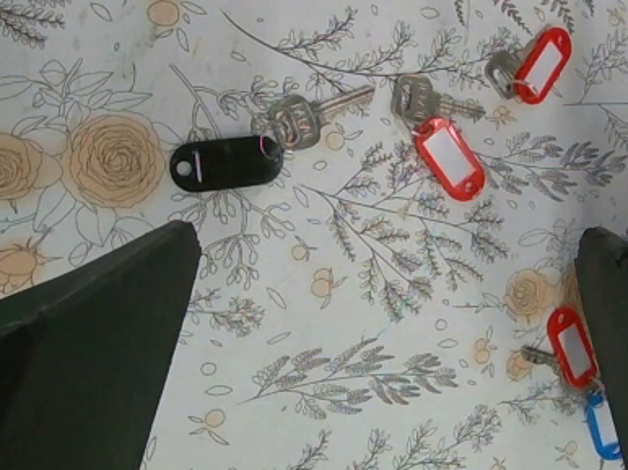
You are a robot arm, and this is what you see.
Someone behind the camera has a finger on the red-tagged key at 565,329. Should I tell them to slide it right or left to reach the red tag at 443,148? left
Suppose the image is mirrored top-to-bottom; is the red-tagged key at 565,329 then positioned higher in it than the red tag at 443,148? yes
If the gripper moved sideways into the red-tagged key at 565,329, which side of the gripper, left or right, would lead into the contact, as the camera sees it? right
